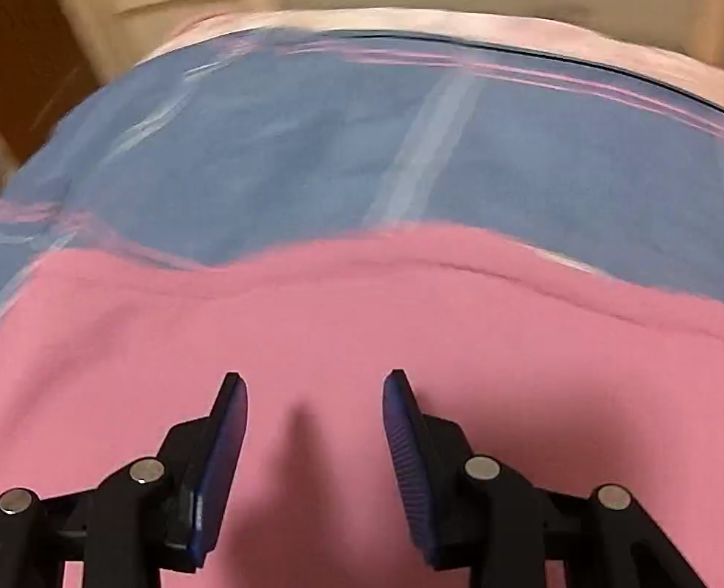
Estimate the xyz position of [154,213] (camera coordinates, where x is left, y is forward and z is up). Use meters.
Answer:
(0.172, 0.346, 0.067)

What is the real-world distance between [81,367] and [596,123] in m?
0.425

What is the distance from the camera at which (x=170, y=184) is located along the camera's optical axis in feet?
1.198

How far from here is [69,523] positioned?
0.197 ft

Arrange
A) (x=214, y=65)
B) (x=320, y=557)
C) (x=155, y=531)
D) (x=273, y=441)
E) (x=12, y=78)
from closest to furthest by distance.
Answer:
(x=155, y=531) < (x=320, y=557) < (x=273, y=441) < (x=214, y=65) < (x=12, y=78)

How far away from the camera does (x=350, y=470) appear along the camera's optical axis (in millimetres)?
130

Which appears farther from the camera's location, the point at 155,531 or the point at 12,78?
the point at 12,78

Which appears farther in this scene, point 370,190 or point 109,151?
point 109,151

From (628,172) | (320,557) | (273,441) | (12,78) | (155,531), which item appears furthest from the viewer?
(12,78)

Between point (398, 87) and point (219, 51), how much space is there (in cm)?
26.0

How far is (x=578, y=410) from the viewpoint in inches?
4.80

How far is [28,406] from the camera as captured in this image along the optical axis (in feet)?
0.523

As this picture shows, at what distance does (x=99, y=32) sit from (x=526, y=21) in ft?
3.142

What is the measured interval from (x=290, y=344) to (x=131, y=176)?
12.76 inches

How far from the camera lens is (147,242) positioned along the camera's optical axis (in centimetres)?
32.6

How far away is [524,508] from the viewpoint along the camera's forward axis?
66 millimetres

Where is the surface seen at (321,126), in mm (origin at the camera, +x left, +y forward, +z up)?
(34, 382, 149)

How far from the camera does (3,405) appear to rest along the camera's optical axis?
0.158 m

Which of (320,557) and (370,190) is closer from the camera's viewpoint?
(320,557)

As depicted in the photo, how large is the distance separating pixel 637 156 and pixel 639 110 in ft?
0.242

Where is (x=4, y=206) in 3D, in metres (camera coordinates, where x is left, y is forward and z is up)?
(0.435, 0.420, 0.104)

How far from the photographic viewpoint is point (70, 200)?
38.1 cm

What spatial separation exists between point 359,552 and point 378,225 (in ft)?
0.751
